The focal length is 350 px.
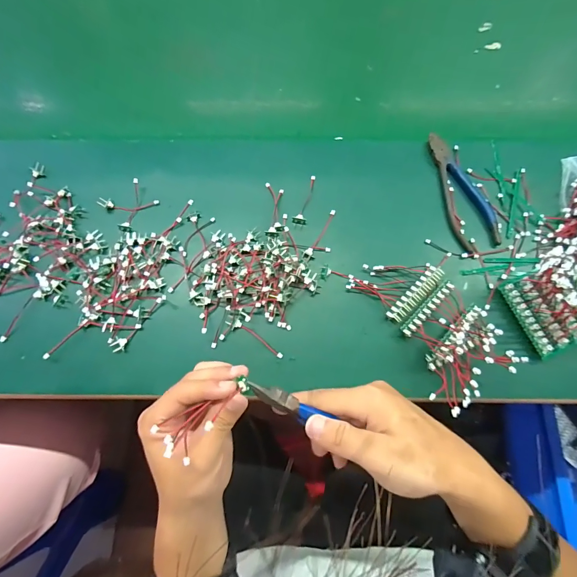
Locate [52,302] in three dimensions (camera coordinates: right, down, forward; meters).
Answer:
(-0.248, 0.015, 0.368)

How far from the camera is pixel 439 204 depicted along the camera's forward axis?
0.389m

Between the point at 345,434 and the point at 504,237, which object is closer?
the point at 345,434

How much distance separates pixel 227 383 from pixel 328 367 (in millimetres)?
125

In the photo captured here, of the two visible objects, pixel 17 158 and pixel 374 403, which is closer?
pixel 374 403

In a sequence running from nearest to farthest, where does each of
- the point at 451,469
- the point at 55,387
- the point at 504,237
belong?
1. the point at 451,469
2. the point at 55,387
3. the point at 504,237

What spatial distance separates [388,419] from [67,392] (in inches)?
11.78

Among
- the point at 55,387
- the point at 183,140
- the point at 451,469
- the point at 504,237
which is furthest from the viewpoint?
the point at 183,140

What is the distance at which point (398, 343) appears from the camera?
0.346m

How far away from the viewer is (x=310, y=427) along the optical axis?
0.815 feet

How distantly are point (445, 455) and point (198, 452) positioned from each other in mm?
170

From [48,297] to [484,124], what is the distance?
1.767 ft

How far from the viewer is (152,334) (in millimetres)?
360

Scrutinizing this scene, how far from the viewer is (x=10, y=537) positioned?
44.6 centimetres

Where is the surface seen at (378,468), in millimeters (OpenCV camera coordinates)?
(60, 120, 228)

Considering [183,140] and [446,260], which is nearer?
[446,260]

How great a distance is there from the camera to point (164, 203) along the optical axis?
402 mm

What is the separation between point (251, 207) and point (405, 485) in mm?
302

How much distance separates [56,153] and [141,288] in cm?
21.2

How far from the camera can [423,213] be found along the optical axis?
389 millimetres

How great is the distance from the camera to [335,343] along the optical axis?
1.151ft

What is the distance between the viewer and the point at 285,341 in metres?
0.351

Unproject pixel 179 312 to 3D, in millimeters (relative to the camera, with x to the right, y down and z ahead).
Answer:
(-114, 25, 366)
